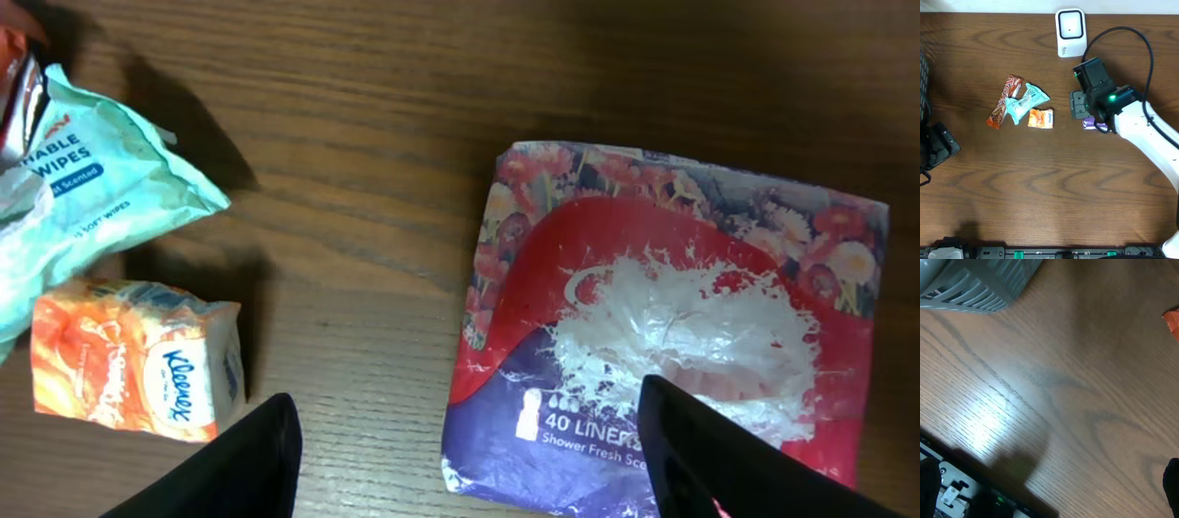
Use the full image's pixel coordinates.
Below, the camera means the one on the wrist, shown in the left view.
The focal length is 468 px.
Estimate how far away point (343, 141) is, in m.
0.207
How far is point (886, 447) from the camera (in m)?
0.195
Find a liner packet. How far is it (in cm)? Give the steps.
Position in the image: (676, 332)
Opposite edges: (465, 313), (868, 369)
Size in pixels = sqrt((868 - 465)^2 + (369 - 313)^2) = 407 px
True size: about 12.3 cm
Depth = focal length * true size / size in pixels = 468 * 12.3 / 407 = 14.1 cm
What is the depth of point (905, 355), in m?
0.197
